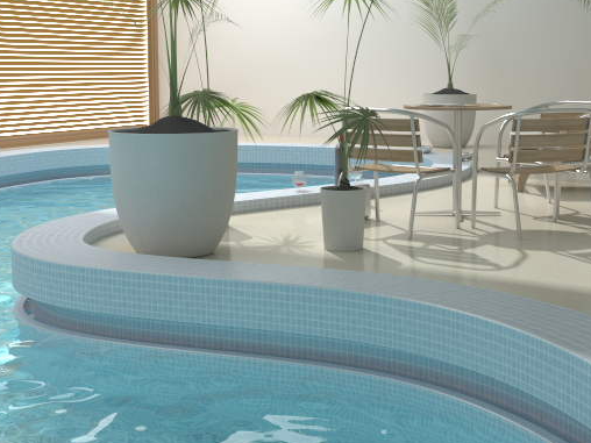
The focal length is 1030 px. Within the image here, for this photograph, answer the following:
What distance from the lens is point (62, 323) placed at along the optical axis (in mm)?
5043

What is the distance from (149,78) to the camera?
15.2m

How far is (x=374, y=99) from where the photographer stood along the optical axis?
1378 cm

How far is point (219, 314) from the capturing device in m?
4.45

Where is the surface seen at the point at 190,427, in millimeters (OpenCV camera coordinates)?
(-355, 699, 3611)

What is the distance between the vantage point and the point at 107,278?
4675 millimetres

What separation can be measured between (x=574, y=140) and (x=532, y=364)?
2764 millimetres

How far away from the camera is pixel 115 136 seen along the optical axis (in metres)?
5.20

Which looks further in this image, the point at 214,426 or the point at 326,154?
the point at 326,154

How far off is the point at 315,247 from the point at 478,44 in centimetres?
810

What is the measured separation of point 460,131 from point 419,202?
0.89m

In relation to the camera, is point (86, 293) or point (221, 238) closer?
point (86, 293)

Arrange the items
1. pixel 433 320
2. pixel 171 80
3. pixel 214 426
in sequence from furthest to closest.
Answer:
1. pixel 171 80
2. pixel 433 320
3. pixel 214 426

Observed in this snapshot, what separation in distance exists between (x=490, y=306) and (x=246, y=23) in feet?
36.9

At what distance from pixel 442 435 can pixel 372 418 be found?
0.29m

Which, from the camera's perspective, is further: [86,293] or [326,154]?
[326,154]

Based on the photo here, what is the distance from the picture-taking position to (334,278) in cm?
437

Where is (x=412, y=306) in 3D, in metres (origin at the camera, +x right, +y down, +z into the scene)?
(0.45, 0.32, 3.95)

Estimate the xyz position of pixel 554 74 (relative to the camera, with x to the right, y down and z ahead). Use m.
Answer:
(3.23, -1.83, 12.61)

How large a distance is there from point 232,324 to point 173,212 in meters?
0.93

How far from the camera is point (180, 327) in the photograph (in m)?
4.65

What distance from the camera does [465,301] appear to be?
390 centimetres

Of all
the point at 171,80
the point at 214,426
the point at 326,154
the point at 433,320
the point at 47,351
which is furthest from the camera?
the point at 326,154
